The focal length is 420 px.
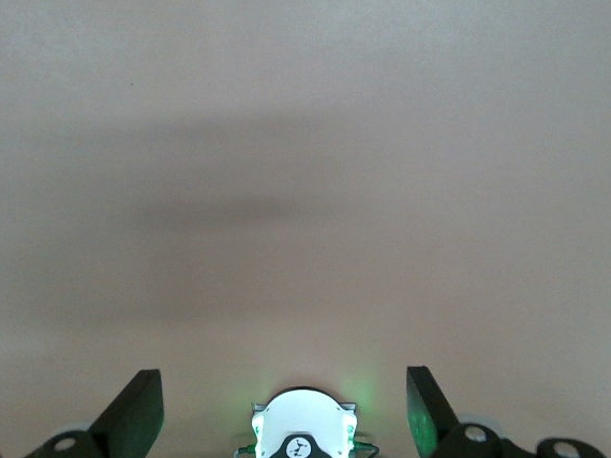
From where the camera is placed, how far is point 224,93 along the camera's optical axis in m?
0.54

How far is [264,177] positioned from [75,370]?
19.49 inches

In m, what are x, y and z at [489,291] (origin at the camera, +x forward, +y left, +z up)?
(0.640, -0.287, -0.098)

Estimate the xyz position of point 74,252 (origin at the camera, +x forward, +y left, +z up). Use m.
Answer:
(0.643, 0.355, -0.035)

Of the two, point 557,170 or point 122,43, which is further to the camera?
point 557,170

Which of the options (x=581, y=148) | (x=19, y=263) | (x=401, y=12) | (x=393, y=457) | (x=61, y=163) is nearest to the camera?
(x=401, y=12)

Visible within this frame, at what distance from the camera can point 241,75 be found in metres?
0.53

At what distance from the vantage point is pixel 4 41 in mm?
528

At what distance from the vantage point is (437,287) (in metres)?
0.64

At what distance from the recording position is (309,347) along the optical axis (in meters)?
0.69

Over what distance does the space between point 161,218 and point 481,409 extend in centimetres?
63.6

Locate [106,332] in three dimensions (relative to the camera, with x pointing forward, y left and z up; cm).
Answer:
(69.9, 33.2, -17.3)

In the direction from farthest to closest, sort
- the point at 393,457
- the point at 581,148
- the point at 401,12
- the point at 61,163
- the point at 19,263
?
the point at 393,457 → the point at 19,263 → the point at 61,163 → the point at 581,148 → the point at 401,12

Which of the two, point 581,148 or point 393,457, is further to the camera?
point 393,457

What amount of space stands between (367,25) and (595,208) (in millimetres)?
413

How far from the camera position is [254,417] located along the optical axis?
0.75 m

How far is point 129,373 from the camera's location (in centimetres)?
73.2

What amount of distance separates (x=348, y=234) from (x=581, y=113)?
0.35 meters

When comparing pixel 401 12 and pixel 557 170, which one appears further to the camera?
pixel 557 170

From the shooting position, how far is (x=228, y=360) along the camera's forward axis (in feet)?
2.34

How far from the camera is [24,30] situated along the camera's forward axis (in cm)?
52.2

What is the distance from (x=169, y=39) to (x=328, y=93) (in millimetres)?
211

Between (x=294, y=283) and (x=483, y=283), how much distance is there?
0.29 meters
